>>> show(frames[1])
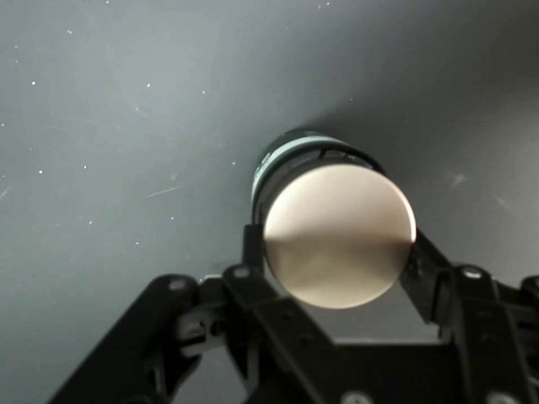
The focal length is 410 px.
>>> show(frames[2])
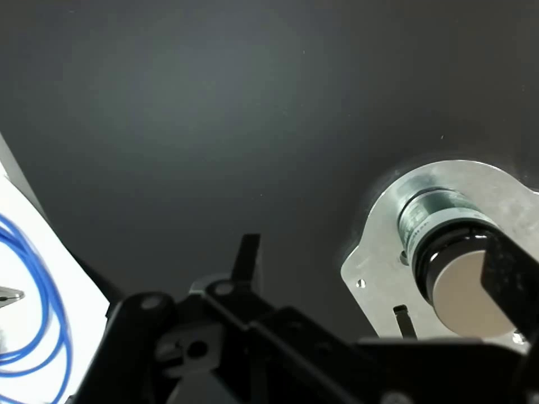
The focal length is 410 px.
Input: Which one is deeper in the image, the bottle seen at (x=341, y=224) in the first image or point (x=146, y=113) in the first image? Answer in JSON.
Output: {"result": "point (x=146, y=113) in the first image"}
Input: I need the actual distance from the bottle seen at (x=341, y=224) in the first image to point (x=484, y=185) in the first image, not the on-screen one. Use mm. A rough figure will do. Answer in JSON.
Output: {"result_mm": 156}
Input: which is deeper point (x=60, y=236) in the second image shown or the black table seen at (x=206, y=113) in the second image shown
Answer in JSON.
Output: {"result": "point (x=60, y=236) in the second image shown"}
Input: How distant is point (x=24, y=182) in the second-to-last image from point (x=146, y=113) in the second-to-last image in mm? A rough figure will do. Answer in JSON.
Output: {"result_mm": 97}
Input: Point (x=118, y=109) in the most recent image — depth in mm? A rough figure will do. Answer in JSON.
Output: {"result_mm": 368}
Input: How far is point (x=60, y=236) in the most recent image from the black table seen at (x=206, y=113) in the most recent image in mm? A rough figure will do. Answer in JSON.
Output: {"result_mm": 198}
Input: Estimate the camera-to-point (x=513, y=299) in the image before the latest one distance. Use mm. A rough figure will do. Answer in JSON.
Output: {"result_mm": 121}
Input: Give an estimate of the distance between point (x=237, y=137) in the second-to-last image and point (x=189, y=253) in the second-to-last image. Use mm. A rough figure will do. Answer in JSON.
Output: {"result_mm": 87}
